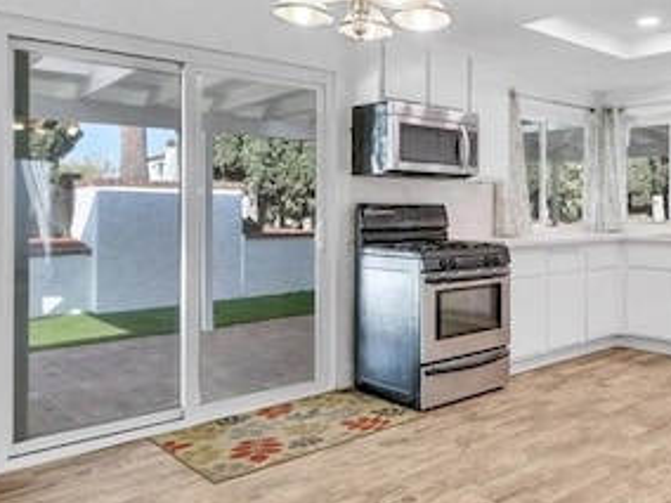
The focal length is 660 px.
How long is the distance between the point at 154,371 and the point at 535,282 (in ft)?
8.41

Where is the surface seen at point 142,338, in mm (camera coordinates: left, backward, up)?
(976, -3831, -445)

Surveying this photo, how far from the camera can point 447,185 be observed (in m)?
4.92

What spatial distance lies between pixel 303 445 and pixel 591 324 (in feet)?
9.02

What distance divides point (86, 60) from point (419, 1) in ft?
7.03

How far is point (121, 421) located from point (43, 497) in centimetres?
68

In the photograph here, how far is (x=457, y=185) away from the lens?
4.98 m

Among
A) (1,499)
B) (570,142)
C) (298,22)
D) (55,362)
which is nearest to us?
(298,22)

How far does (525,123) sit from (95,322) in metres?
3.79

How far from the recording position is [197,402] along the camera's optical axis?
3.89 metres

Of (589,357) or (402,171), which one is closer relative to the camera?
(402,171)

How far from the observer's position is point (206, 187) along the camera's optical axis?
3.86 m

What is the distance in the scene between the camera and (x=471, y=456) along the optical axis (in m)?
3.13

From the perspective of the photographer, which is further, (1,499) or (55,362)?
(55,362)

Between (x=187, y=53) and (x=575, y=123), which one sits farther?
(x=575, y=123)

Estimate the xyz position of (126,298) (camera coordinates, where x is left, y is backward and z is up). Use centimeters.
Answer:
(103, -371, -22)

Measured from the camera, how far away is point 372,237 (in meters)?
4.39

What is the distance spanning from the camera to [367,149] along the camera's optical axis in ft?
13.9

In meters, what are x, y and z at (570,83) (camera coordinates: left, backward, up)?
(-2.11, -5.56, 1.51)

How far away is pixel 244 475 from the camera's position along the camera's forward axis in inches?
122

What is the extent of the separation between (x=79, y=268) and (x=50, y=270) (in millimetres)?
121

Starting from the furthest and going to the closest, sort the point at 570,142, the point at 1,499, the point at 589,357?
the point at 570,142
the point at 589,357
the point at 1,499

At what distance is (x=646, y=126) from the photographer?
5.74 metres
